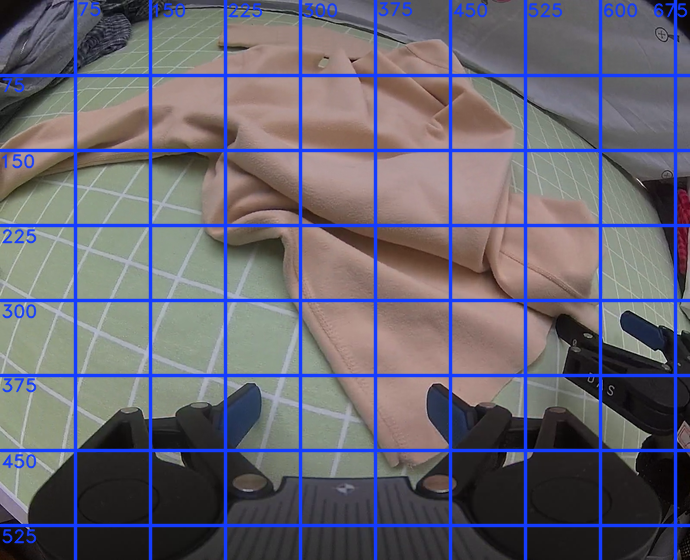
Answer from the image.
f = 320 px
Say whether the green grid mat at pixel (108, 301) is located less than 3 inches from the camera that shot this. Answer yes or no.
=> no
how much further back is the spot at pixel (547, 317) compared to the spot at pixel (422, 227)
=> about 1.4 inches
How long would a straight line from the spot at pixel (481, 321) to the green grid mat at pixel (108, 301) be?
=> about 9.1 inches
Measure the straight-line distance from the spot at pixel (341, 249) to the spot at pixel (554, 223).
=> about 6.9 inches
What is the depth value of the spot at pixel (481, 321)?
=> about 7.4 inches
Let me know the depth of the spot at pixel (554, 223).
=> about 8.2 inches
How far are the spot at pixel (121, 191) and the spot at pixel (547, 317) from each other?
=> about 13.3 inches
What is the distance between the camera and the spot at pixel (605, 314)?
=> about 9.6 inches
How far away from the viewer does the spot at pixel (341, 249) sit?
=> about 6.9 inches
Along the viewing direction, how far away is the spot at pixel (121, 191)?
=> about 7.2 inches
